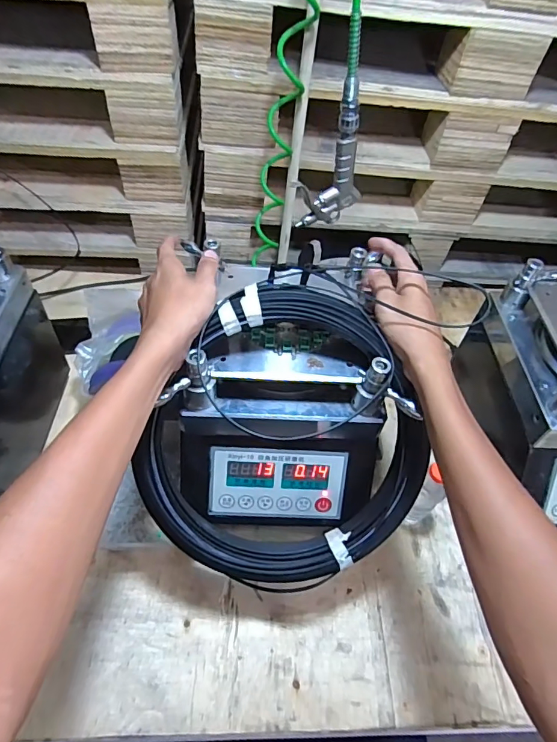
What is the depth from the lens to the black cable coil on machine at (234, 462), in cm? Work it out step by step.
Edge pixels: (355, 301), (198, 562)
Real size across the line of sight ≈ 31.0 cm
Size in pixels = √((355 - 198)² + (562 - 301)²) = 305 px
Focal length ≈ 450 px
Depth = focal length × real size / size in pixels = 450 × 31.0 / 305 = 45.7 cm
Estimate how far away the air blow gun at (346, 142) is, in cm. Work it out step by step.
Edge pixels: (347, 77), (336, 220)
Real size across the line of sight ≈ 17.8 cm
Size in pixels = √((347 - 336)² + (220 - 77)²) = 143 px
Depth = focal length × real size / size in pixels = 450 × 17.8 / 143 = 56.0 cm
